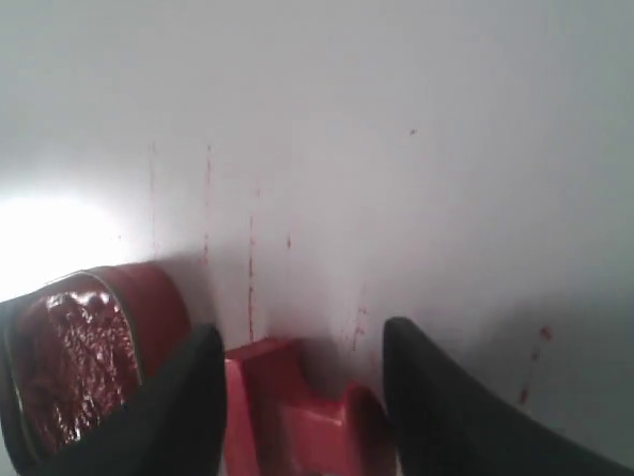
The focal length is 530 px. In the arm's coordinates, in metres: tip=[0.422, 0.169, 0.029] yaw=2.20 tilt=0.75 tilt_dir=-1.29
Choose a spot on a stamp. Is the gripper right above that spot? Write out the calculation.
Stamp: at (297, 427)
Where the gripper would land: (355, 354)
Offset right in the image ≈ -0.006 m
Offset up in the image ≈ -0.015 m
Image right, in the arm's axes = (cos(yaw), sin(yaw)) = (cos(2.20), sin(2.20)) = (-0.589, 0.808)
Image up, in the arm's axes = (-sin(yaw), cos(yaw)) = (-0.808, -0.589)
Move = offset right × image right + offset up × image up = -0.006 × (-0.589, 0.808) + (-0.015) × (-0.808, -0.589) = (0.016, 0.004) m
Target = tip + move = (0.422, 0.169) + (0.016, 0.004) = (0.438, 0.173) m
Length of the move = √(0.016² + 0.004²) = 0.016 m
Lined up (within 0.02 m)? 0.016 < 0.02, so yes
